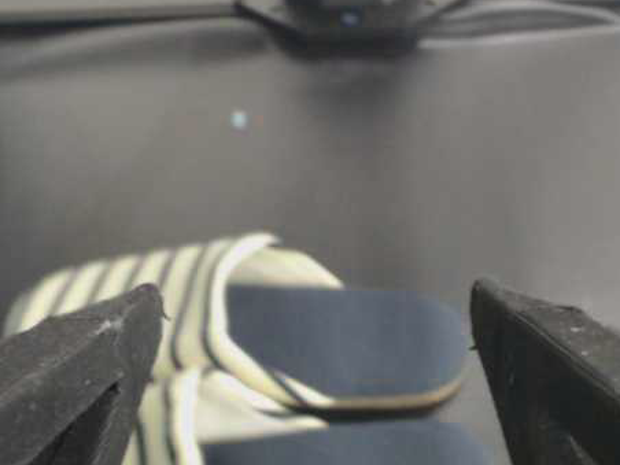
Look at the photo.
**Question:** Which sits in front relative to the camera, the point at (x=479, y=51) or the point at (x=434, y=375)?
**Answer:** Should be the point at (x=434, y=375).

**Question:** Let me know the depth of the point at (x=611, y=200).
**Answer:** That's 57.3 cm.

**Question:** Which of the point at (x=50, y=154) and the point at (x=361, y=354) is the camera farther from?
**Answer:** The point at (x=50, y=154).

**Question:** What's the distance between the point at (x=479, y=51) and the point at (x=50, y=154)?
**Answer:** Estimated: 35.2 cm.

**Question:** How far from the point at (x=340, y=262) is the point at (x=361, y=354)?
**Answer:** Estimated: 8.8 cm.

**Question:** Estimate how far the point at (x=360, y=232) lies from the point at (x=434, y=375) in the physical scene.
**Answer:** roughly 13.4 cm

